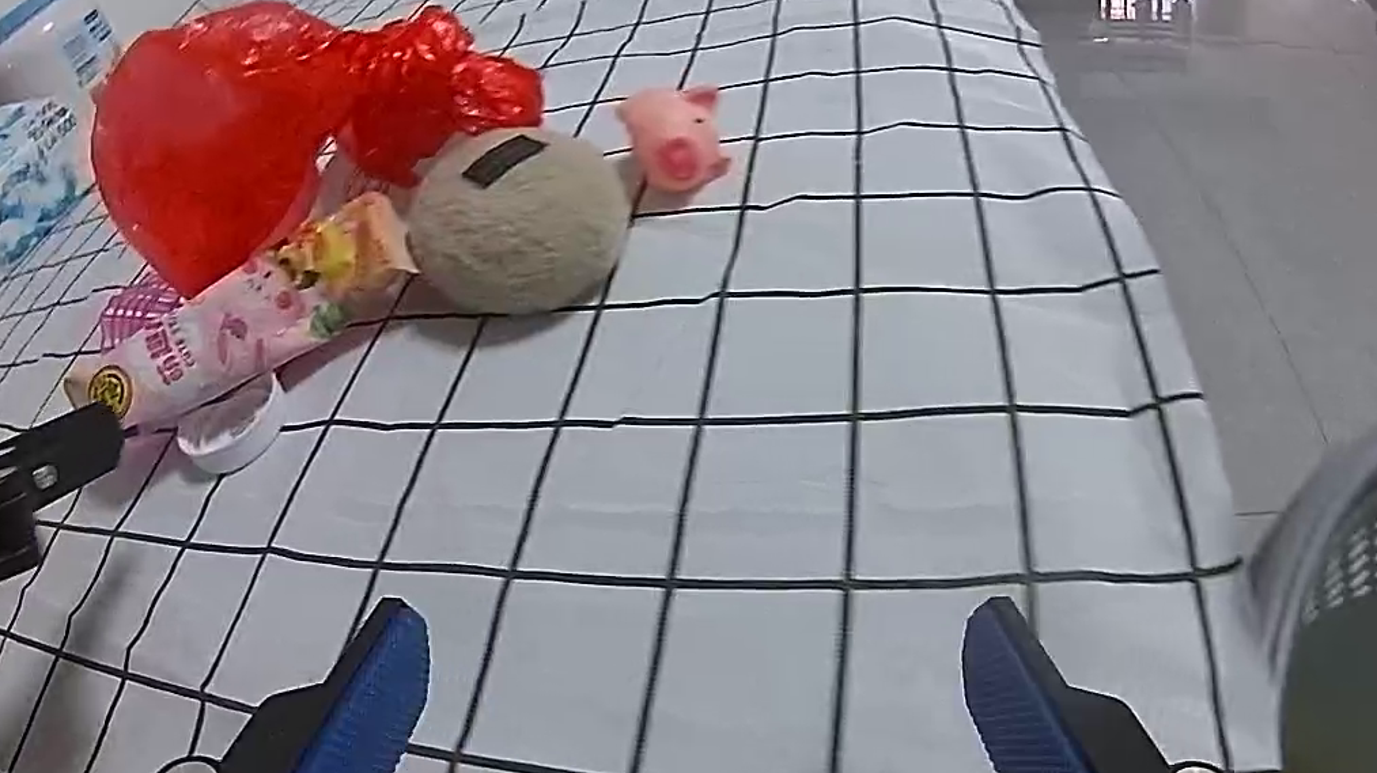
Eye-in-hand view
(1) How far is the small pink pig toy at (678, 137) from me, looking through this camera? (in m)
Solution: 0.263 m.
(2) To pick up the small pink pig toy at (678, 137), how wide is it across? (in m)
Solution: 0.031 m.
